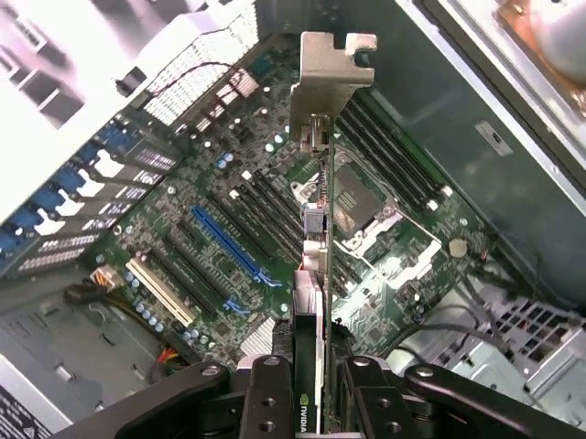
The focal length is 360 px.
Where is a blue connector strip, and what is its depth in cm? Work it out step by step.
Location: (198, 212)
Endpoints: (191, 208), (273, 286)
Apparent size = √((273 - 191)² + (286 - 208)²) = 113 px
True size ≈ 11.1 cm
Distance = focal length · true size / apparent size = 360 · 11.1 / 113 = 35.4 cm
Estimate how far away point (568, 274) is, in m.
0.31
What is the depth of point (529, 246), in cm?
33.2
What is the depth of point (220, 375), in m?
0.10
